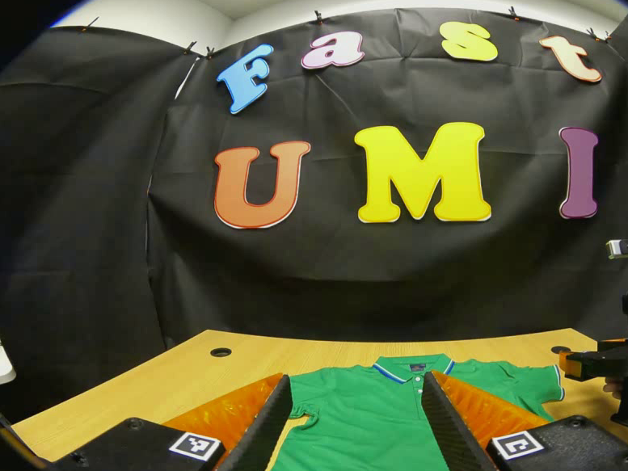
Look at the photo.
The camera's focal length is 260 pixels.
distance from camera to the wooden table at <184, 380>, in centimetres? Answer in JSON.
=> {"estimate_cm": 39.1}
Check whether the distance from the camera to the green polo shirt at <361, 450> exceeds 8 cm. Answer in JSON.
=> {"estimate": true}
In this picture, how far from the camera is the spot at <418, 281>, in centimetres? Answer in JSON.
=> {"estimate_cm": 56.4}
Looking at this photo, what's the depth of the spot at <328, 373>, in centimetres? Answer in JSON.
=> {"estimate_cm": 41.0}
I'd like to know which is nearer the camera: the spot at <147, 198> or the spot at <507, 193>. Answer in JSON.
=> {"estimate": "spot at <507, 193>"}
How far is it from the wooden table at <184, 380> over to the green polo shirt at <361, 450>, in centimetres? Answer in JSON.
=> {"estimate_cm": 36.9}
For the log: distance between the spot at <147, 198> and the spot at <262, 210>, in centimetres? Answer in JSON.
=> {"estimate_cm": 45.4}
